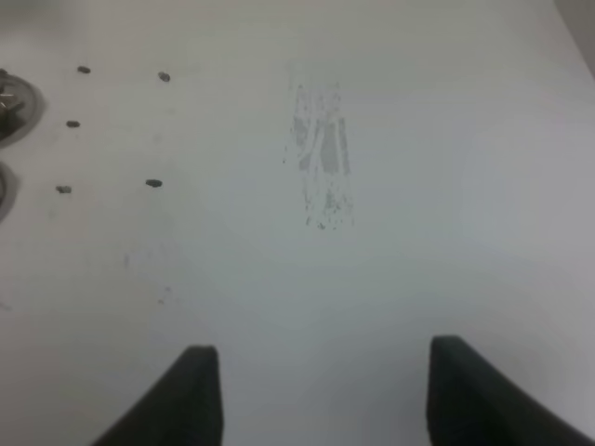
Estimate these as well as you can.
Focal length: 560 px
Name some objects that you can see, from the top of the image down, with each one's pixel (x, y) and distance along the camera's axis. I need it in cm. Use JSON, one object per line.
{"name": "round metal container", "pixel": [13, 128], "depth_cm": 48.8}
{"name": "small black bean", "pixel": [153, 183], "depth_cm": 46.0}
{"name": "small black bean", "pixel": [61, 190], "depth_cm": 45.5}

